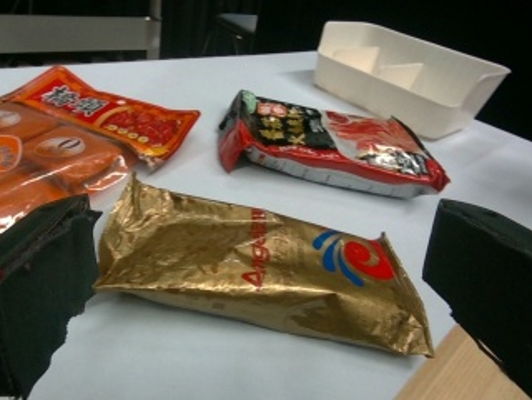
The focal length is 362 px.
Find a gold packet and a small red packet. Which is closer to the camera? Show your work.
Gold packet: pixel (264, 268), depth ≈ 19.9 cm
Small red packet: pixel (115, 112), depth ≈ 35.9 cm
Compare the depths: 19.9 < 35.9
Closer to the camera: gold packet
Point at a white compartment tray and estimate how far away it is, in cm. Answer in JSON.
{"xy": [411, 76], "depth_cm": 55.2}
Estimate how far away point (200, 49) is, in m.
2.58
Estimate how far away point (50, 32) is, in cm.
156.7
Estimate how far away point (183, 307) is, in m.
0.19
